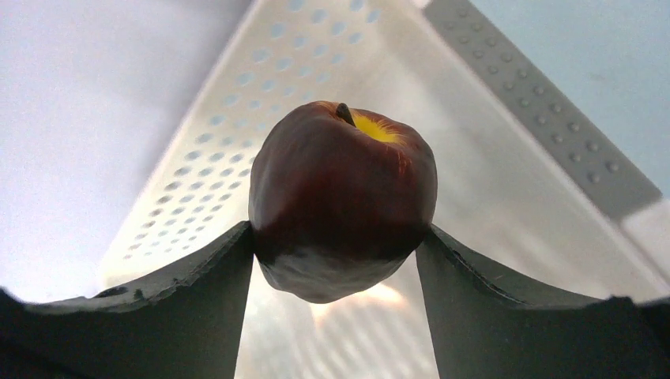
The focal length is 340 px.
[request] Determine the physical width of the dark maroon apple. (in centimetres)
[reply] 6.5 centimeters.
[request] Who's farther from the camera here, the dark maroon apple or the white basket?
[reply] The white basket.
